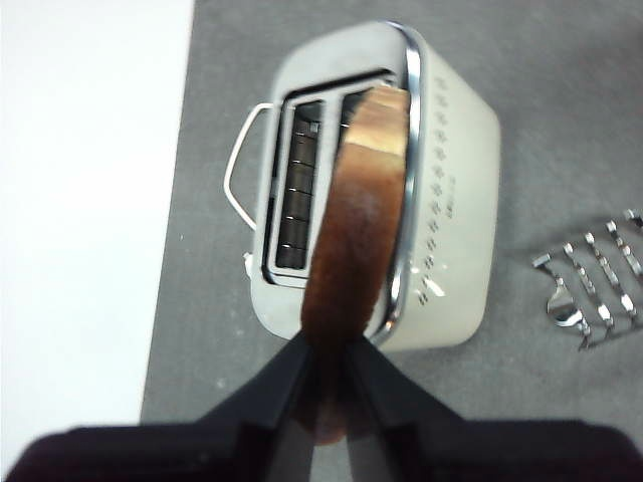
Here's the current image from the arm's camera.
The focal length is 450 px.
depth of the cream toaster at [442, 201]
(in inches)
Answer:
13.4 inches.
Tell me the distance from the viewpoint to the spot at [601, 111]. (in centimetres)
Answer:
40.6 centimetres.
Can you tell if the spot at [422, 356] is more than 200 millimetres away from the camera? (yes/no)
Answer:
Yes.
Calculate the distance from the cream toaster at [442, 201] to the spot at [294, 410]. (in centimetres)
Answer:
27.7 centimetres.
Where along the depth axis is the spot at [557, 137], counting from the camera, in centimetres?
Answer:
42.6 centimetres.
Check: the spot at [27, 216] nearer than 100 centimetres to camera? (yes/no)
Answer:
Yes.
